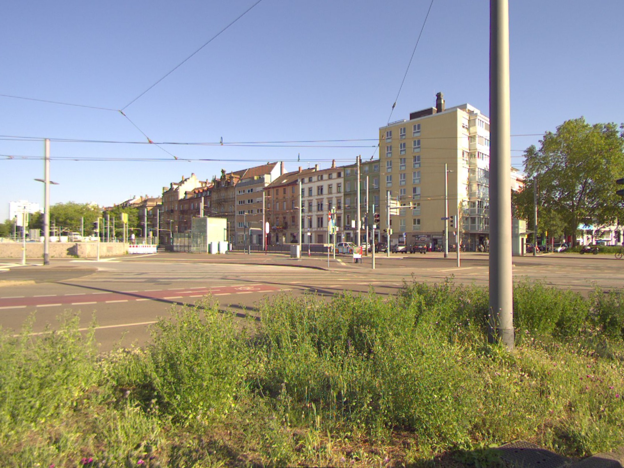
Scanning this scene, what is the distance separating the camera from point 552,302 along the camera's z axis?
19.7ft

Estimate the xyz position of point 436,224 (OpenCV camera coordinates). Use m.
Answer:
(21.32, -1.53, 65.30)

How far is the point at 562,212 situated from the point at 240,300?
208ft

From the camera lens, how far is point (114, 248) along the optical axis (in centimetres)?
4083

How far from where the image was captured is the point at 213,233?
4668 centimetres

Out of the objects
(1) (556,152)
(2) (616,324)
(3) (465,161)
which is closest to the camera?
(2) (616,324)

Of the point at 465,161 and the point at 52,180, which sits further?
the point at 465,161

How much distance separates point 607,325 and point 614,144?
59.5 metres

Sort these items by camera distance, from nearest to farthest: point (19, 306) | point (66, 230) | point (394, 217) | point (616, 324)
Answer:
1. point (616, 324)
2. point (19, 306)
3. point (66, 230)
4. point (394, 217)

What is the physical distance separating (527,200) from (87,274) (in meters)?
63.4

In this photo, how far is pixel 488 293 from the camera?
16.4 feet

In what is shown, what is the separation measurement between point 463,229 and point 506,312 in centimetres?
6356

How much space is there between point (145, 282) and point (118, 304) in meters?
4.79

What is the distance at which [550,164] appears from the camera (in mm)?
59910

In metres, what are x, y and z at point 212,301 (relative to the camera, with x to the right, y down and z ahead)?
(-2.42, 1.59, 9.41)

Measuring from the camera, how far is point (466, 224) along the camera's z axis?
217ft

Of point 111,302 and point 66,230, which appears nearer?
point 111,302

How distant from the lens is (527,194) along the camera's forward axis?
6165cm

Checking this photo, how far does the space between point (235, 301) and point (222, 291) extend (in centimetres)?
174

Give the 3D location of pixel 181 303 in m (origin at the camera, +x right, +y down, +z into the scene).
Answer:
(-3.11, 1.59, 9.20)

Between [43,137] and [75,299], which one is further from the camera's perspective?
[43,137]

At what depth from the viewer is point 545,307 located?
601 centimetres

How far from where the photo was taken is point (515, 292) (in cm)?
644
